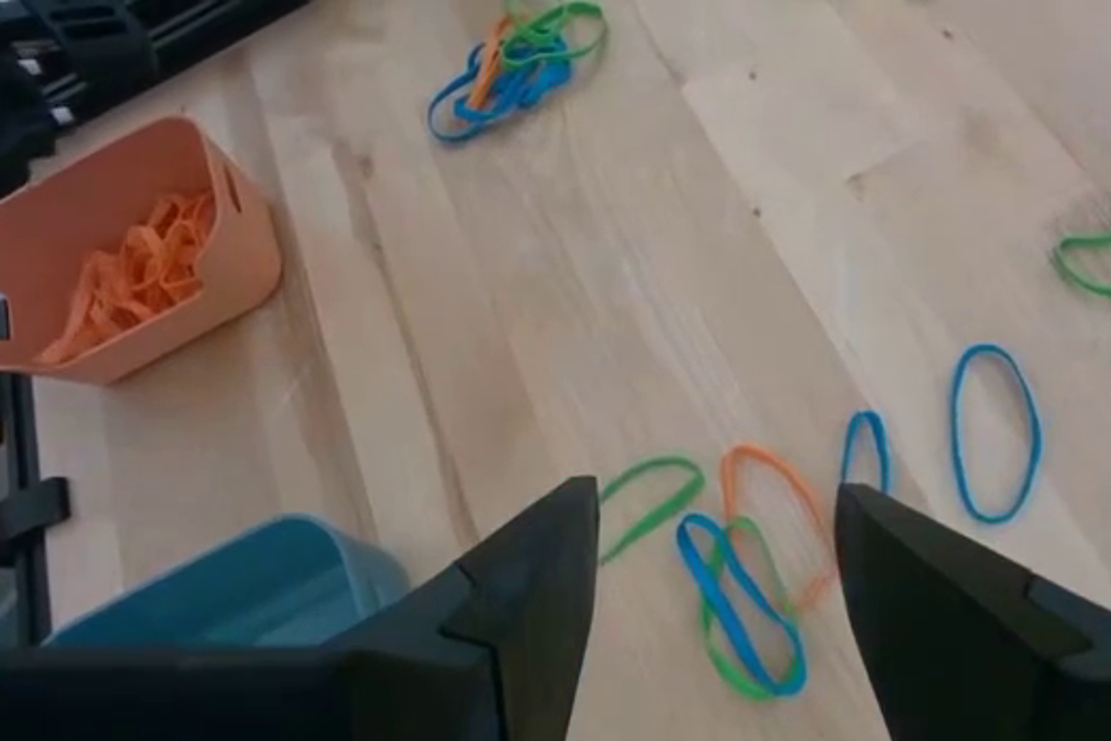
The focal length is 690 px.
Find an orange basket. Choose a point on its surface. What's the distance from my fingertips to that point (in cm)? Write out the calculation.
Where the fingertips would meet: pixel (723, 504), depth ≈ 10.9 cm
Orange basket: pixel (67, 220), depth ≈ 38.9 cm
Ahead = object depth - fingertip depth = 38.9 - 10.9 = 28.0 cm
Right of the fingertips ≈ -34.8 cm
Down from the fingertips ≈ -11.4 cm
Total distance = sqrt(ahead^2 + right^2 + down^2) = sqrt(28.0^2 + (-34.8)^2 + (-11.4)^2) = 46.1 cm
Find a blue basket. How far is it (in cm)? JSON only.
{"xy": [279, 588], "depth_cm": 31.9}
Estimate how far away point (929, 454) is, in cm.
29.2
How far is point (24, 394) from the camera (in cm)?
40.6
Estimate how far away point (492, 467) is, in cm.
33.1
